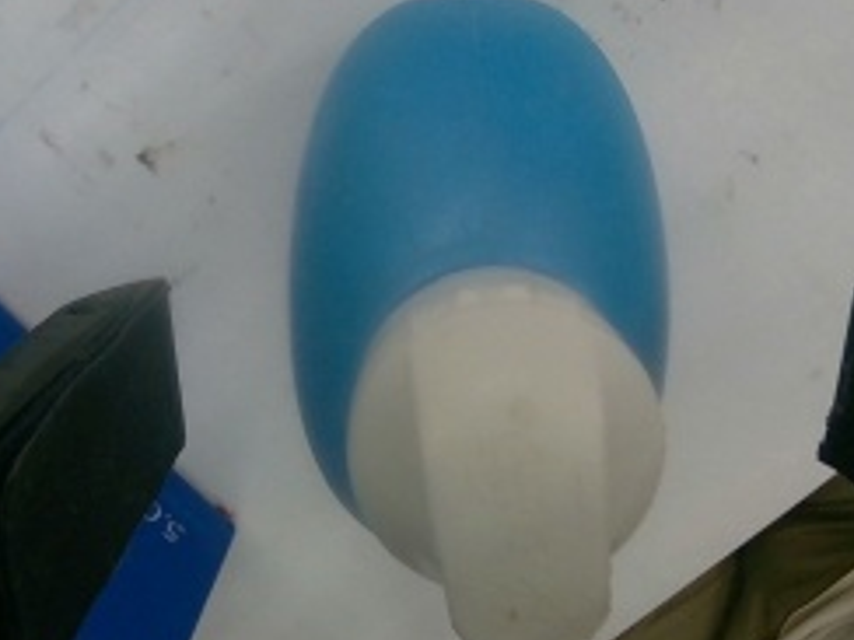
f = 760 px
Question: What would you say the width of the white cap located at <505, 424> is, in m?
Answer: 0.031 m

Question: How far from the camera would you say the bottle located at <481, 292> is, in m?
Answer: 0.078 m

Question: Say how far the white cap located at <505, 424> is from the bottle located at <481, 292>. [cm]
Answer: 1.5 cm

